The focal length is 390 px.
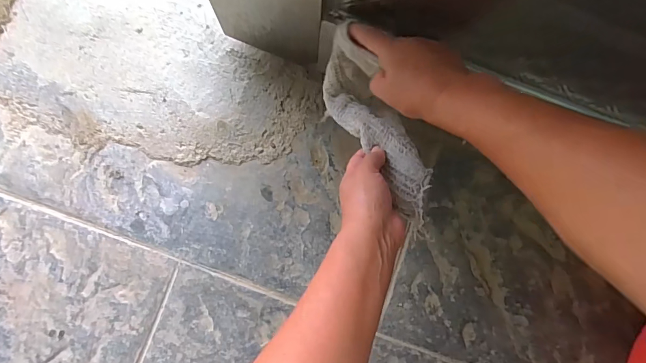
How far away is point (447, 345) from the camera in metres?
0.568

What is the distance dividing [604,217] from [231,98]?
0.491 meters

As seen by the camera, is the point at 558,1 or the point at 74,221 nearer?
the point at 558,1

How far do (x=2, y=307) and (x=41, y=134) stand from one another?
248 millimetres

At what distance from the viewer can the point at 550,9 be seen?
322 mm

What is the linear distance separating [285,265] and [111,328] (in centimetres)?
25.8

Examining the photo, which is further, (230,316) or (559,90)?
(230,316)

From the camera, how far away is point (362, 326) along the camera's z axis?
29.4 centimetres

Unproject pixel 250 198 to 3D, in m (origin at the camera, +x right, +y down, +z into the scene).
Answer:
(-0.107, 0.026, 0.580)

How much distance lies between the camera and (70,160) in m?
0.571

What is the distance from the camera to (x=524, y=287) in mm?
586

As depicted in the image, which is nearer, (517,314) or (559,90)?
(559,90)

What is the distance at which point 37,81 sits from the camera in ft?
1.866

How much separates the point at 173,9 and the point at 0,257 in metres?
0.434

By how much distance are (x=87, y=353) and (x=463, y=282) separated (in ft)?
1.789

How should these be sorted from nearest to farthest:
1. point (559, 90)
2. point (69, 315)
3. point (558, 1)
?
point (558, 1) → point (559, 90) → point (69, 315)

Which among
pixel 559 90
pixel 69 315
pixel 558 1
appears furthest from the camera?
pixel 69 315

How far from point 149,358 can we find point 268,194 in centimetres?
28.4

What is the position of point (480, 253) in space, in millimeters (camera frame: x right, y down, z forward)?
(239, 109, 592)

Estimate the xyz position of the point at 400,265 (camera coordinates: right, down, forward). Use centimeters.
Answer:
(11.5, 12.5, 57.9)

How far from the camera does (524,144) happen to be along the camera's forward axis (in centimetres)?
26.0

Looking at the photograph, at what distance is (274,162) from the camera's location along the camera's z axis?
1.926ft

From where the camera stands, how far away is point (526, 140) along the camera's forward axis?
0.851 feet
